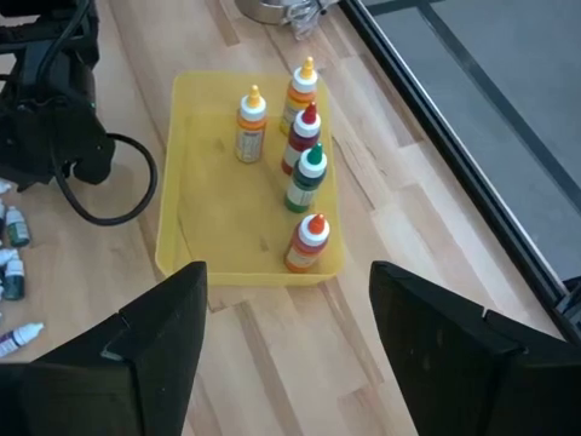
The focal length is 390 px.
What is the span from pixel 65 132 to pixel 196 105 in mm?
227

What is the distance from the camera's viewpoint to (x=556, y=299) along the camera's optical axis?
0.467m

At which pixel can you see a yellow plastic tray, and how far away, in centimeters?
[207, 206], 46.8 centimeters

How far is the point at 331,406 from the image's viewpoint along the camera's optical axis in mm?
400

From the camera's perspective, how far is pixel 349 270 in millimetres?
463

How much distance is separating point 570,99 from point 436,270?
1.857 metres

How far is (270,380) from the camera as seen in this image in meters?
0.401

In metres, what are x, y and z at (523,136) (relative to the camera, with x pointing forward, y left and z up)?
(1.734, -0.985, 0.347)

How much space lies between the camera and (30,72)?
273 millimetres

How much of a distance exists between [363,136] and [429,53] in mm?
1564

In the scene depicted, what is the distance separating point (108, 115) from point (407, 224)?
0.410 m

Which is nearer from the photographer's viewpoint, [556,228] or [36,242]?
[36,242]

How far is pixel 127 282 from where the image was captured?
0.417 m

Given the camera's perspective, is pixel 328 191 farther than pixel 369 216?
No

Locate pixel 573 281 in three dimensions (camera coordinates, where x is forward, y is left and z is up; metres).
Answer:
(0.489, -0.333, -0.075)

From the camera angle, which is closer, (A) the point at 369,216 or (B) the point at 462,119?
(A) the point at 369,216

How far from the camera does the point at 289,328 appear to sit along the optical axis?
42.5 centimetres

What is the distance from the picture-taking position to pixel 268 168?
502 millimetres
